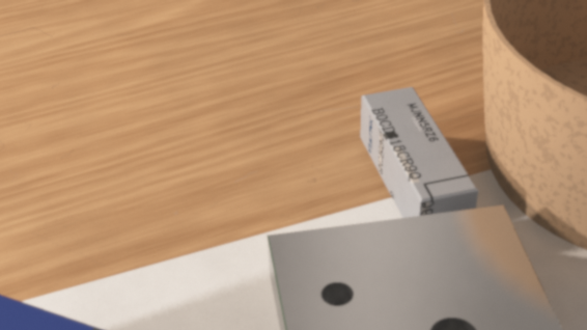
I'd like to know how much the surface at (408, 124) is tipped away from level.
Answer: 0 degrees
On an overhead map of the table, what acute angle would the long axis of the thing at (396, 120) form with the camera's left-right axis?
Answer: 75 degrees
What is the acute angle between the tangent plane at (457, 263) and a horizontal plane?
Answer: 0 degrees
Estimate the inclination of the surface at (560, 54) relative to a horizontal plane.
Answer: 81 degrees
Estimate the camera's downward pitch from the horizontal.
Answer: 39 degrees
